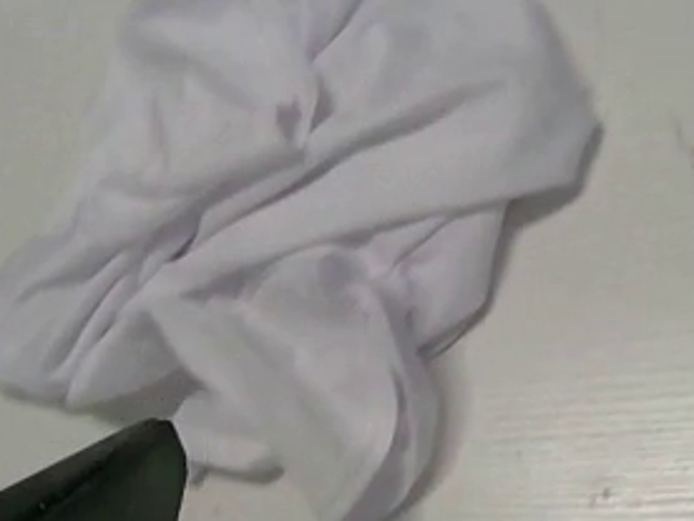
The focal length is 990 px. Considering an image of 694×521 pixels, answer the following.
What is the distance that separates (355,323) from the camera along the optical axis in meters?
0.43

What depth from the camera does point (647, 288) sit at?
40.5 centimetres

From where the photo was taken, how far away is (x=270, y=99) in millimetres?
507

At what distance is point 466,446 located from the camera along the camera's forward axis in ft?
1.37

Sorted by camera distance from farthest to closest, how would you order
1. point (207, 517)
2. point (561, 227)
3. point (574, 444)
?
point (207, 517) > point (561, 227) > point (574, 444)

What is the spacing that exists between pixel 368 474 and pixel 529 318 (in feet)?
0.32

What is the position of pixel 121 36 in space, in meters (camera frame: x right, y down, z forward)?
(-0.123, -0.124, 0.583)

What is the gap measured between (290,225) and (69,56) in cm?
25.3

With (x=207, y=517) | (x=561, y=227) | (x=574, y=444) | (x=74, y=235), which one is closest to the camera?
(x=574, y=444)

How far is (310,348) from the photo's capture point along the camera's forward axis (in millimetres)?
441

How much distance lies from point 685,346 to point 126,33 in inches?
14.20

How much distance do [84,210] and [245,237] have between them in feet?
0.32

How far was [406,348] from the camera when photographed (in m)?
0.43

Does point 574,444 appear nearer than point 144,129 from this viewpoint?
Yes

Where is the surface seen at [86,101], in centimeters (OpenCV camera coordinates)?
(-15.3, -9.3, 62.4)

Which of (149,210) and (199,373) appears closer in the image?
(199,373)

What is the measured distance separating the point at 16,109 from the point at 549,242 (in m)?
0.37

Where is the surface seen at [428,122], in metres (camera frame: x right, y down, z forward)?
(0.038, -0.062, 0.451)

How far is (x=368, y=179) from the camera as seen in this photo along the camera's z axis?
45.4cm

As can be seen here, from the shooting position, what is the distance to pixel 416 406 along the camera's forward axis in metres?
0.43

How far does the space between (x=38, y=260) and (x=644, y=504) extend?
331mm

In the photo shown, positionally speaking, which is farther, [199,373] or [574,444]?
[199,373]

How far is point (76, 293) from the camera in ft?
1.69
